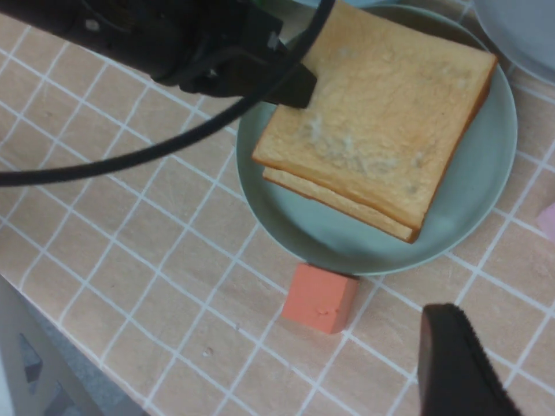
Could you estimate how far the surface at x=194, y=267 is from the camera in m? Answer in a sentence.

It's about 0.387 metres away.

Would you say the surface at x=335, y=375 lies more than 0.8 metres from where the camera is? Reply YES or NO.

NO

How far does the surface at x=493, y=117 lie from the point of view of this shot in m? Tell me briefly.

Roughly 0.335 metres.

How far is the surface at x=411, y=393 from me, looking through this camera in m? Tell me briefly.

Approximately 0.325 metres.

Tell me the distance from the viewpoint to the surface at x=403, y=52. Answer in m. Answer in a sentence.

That's 0.317 metres.

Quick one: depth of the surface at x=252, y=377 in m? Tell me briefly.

Somewhere near 0.359 metres.

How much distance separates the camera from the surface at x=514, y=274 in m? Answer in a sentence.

The camera is 0.319 metres from the surface at x=514, y=274.

